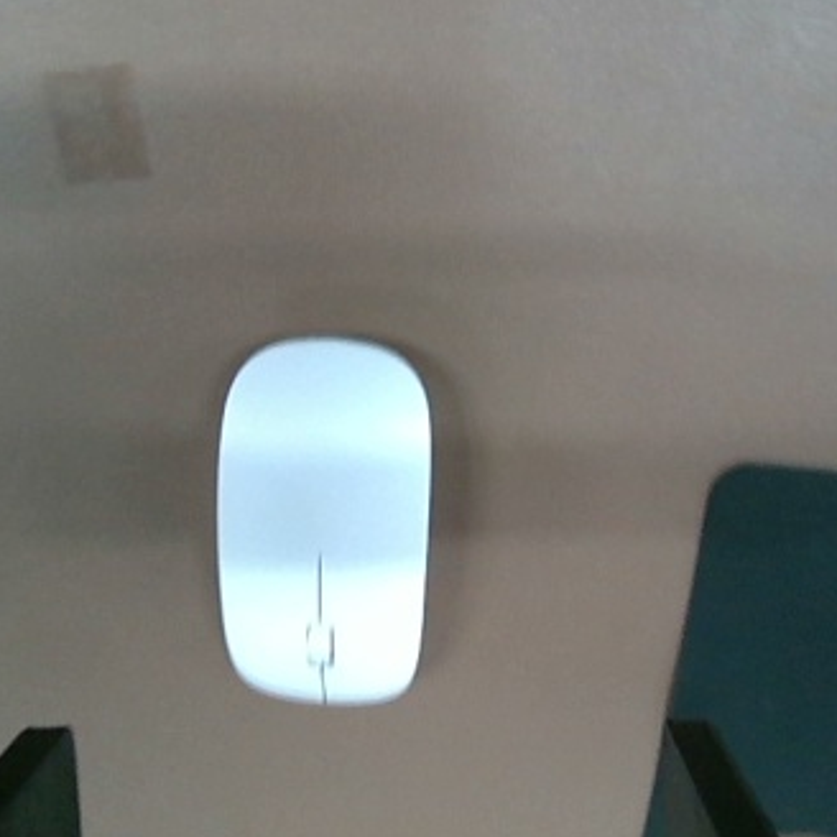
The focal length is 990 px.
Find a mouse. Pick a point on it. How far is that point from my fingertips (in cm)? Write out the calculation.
Where the fingertips would meet: at (374, 742), depth ≈ 16.4 cm
Mouse: at (327, 519), depth ≈ 27.4 cm
Ahead = object depth − fingertip depth = 27.4 − 16.4 = 11.0 cm
Right of the fingertips ≈ -2.0 cm
Down from the fingertips ≈ -2.0 cm
Straight-line distance = √(ahead² + right² + down²) = √(11.0² + (-2.0)² + (-2.0)²) = 11.4 cm
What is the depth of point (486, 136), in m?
0.259
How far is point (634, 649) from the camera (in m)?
0.302
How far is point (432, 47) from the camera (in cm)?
25.3
